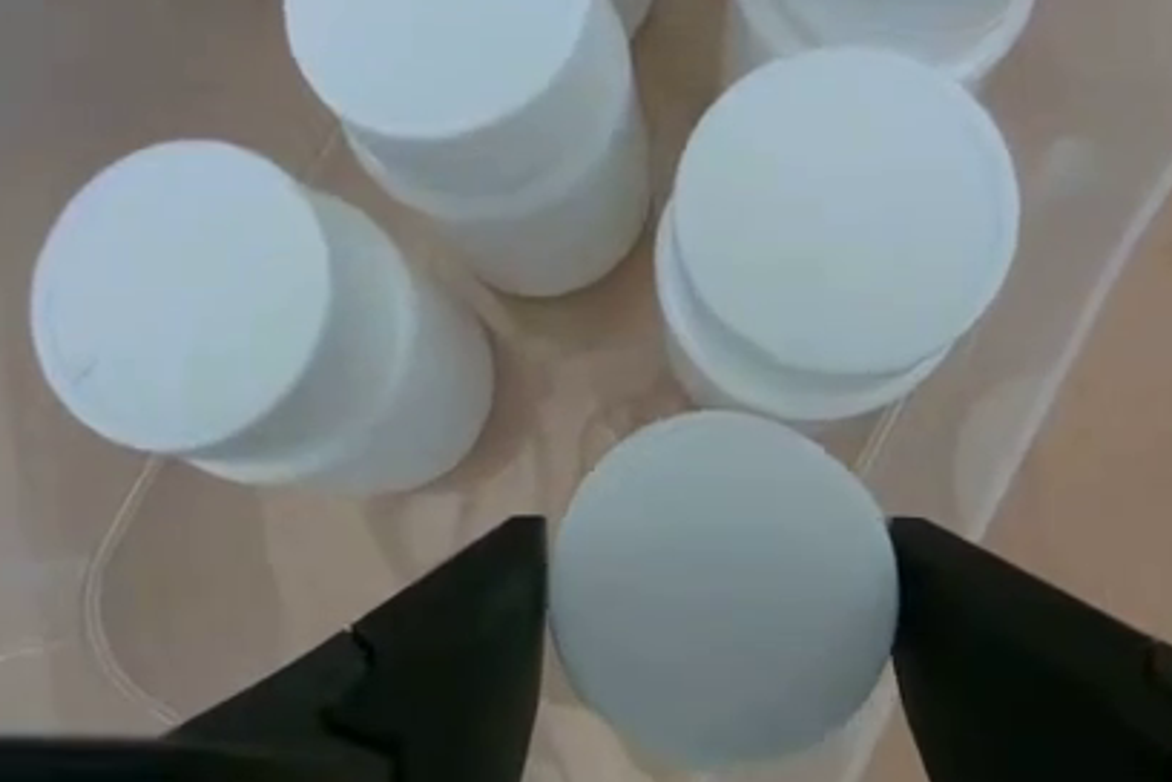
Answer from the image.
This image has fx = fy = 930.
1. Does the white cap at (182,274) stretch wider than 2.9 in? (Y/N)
N
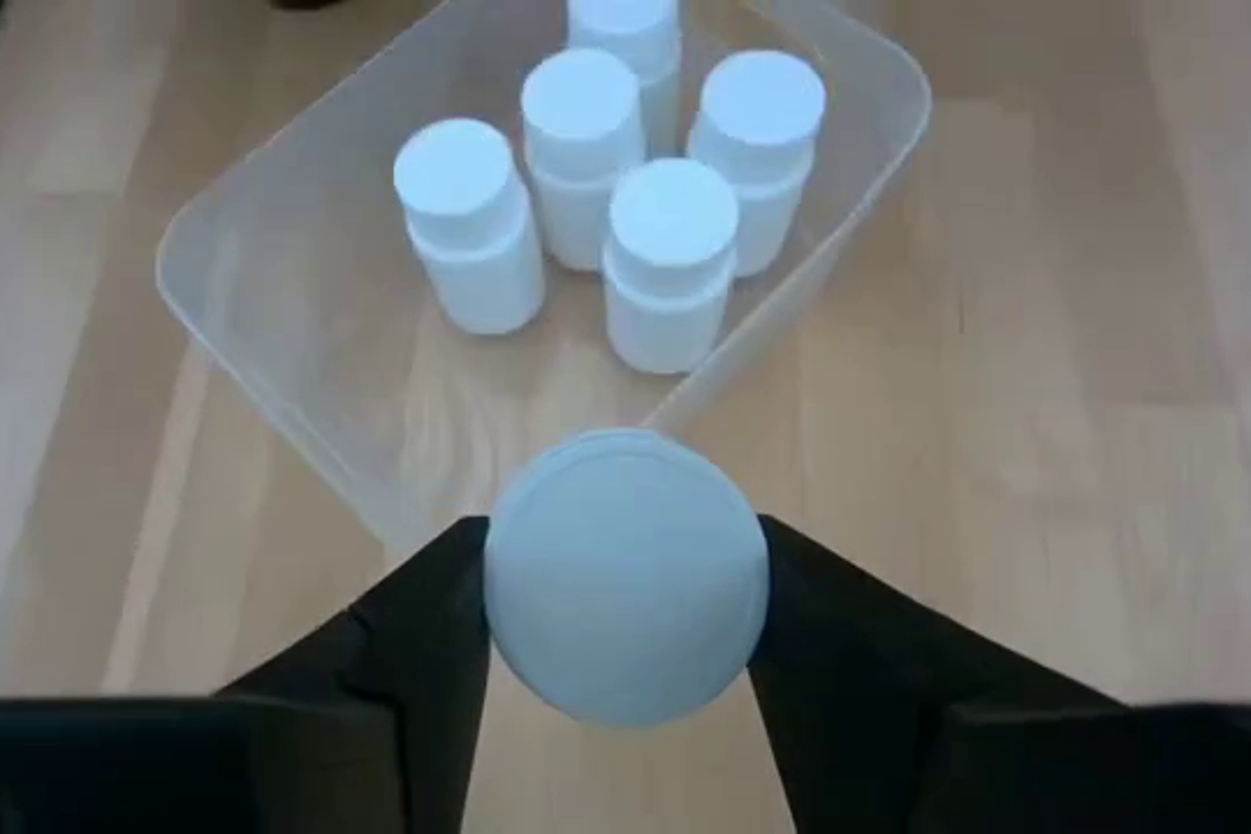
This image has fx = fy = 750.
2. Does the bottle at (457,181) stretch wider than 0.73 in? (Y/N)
Y
